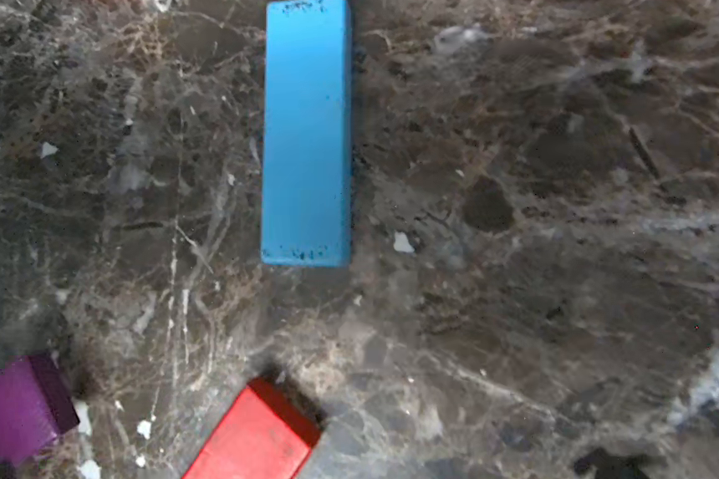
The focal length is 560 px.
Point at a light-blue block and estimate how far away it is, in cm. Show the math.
Location: (308, 27)
Opposite edges: (264, 130), (349, 131)
Size in the image = √((349 − 264)² + (131 − 130)²) = 85 px
Actual size ≈ 3.0 cm
Distance = focal length × actual size ÷ size in the image = 560 × 3.0 ÷ 85 = 19.8 cm
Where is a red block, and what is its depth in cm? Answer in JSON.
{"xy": [257, 449], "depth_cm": 18.4}
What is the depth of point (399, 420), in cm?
18.7
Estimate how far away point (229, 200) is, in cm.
21.2
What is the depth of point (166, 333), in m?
0.212
